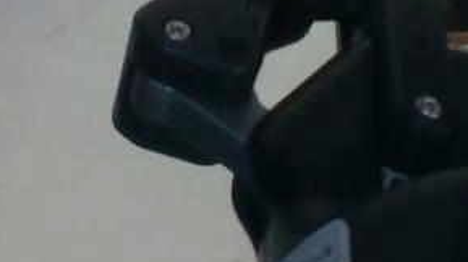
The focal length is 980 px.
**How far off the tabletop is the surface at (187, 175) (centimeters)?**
0.0 cm.

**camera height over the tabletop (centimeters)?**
38.5 cm.

